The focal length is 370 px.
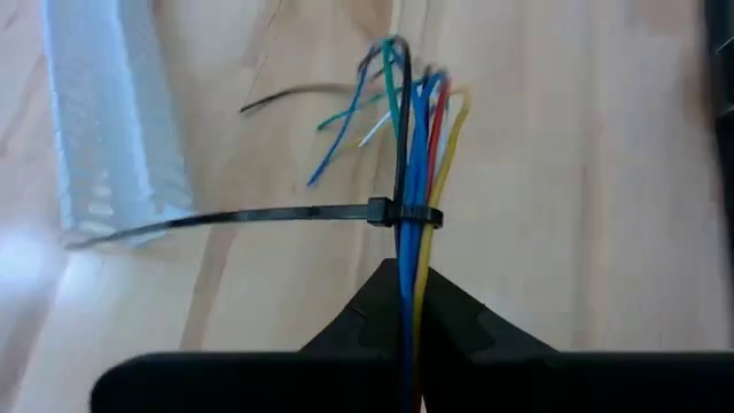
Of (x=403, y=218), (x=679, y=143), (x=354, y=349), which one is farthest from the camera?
(x=679, y=143)

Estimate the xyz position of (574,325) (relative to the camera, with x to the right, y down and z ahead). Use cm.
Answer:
(12.2, 6.8, 22.0)

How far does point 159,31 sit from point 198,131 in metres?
0.101

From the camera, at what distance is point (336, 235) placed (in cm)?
24.1

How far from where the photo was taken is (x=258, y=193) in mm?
250

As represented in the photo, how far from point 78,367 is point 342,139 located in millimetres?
224

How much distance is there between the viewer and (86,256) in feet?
0.829

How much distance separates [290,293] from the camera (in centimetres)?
23.5

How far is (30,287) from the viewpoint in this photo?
24.9 centimetres

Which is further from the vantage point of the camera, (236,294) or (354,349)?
(236,294)

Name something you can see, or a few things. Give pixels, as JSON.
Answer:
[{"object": "ziptie", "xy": [379, 215]}, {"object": "cables", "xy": [416, 149]}]

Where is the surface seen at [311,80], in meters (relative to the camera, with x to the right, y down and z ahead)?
(-0.042, -0.093, 0.266)

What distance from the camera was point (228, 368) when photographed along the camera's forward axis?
35mm

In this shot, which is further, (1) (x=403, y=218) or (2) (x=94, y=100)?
(2) (x=94, y=100)

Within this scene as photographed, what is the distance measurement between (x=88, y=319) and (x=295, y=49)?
0.233 m

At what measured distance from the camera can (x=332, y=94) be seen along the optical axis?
26.1 cm

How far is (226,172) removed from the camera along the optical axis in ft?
0.838

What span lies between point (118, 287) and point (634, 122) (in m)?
0.352
